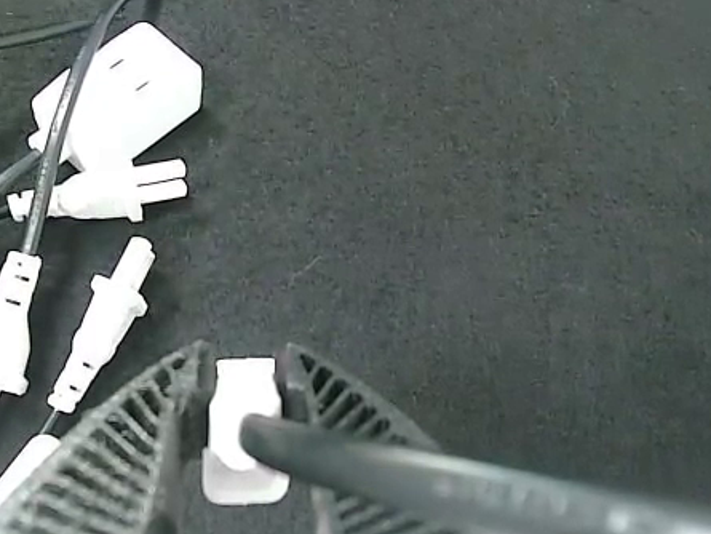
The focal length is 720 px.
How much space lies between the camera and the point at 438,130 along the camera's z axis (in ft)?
0.83

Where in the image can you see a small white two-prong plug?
(240, 445)

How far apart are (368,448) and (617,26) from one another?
244 mm

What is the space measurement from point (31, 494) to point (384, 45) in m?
0.21

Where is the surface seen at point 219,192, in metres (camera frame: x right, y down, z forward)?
(-0.044, -0.024, 0.232)

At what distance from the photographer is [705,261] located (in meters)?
0.25

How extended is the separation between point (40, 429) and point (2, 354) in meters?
0.03

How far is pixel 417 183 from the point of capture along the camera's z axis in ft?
0.81

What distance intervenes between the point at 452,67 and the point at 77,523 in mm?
217

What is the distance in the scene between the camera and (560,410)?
22.7 centimetres

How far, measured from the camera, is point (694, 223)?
0.26m

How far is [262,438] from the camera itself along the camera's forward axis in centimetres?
10.5

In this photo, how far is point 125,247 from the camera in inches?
8.66

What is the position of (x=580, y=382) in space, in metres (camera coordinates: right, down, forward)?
(0.069, 0.036, 0.231)

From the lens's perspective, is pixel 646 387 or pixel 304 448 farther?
pixel 646 387

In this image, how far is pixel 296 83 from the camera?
251 millimetres

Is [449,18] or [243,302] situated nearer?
[243,302]

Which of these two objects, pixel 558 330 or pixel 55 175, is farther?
pixel 558 330
